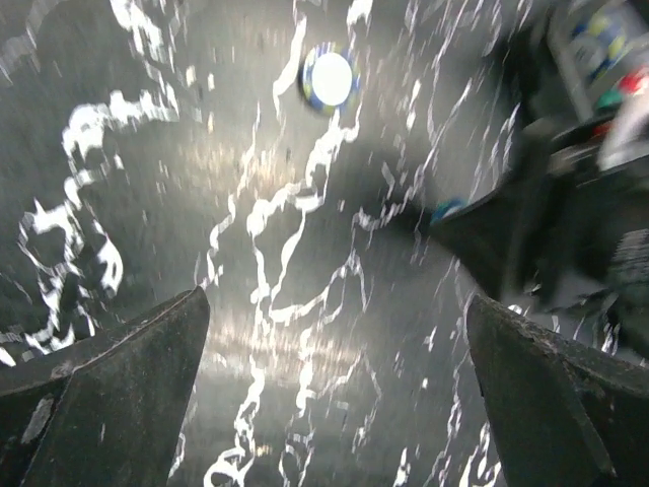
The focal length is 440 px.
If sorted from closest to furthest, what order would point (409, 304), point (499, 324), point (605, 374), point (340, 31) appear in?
point (605, 374), point (499, 324), point (340, 31), point (409, 304)

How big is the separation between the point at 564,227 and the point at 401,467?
9.07 inches

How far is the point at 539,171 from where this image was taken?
0.188m

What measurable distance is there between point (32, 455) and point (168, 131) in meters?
0.219

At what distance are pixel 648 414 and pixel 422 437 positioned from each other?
0.996ft

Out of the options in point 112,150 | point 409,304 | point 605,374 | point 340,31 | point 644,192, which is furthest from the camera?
point 409,304

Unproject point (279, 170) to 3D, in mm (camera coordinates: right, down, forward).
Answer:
(-28, -46, 282)

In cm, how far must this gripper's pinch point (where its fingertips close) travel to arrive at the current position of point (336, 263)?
15.1

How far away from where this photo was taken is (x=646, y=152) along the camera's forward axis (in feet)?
0.588

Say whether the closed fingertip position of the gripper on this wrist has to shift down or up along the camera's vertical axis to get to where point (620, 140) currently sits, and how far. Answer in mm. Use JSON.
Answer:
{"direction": "up", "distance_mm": 62}

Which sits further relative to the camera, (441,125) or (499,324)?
(441,125)

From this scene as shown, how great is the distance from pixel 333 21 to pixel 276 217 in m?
0.135

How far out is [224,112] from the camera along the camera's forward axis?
0.881 ft

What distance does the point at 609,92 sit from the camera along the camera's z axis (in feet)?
1.021

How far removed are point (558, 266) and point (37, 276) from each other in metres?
0.266

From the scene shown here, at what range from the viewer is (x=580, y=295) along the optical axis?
8.29 inches

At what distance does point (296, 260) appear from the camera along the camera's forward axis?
11.42 inches

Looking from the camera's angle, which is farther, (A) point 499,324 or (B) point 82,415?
(A) point 499,324

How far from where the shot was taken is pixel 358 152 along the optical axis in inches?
11.85

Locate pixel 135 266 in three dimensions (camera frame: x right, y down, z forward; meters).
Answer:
(-0.109, 0.013, 0.256)

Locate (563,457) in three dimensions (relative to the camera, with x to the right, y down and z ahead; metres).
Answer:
(0.046, 0.041, 0.082)

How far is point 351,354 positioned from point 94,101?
0.222 meters

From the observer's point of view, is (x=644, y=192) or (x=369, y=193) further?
(x=369, y=193)

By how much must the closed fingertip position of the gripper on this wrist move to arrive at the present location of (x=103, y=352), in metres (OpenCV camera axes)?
(-0.049, 0.003, -0.058)

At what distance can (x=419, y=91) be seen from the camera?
1.032 feet

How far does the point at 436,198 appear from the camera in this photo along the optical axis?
325 mm

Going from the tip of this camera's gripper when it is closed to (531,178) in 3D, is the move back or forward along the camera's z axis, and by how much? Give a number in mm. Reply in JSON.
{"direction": "forward", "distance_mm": 43}
